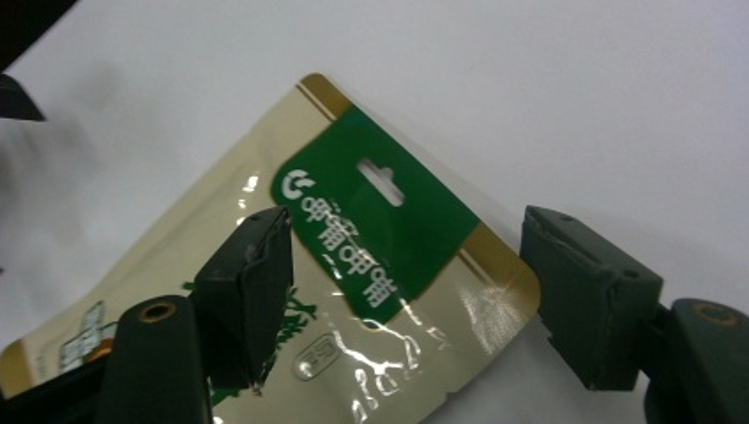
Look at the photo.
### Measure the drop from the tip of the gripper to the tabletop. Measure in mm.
19

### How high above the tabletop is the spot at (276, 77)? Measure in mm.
0

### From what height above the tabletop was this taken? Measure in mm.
125

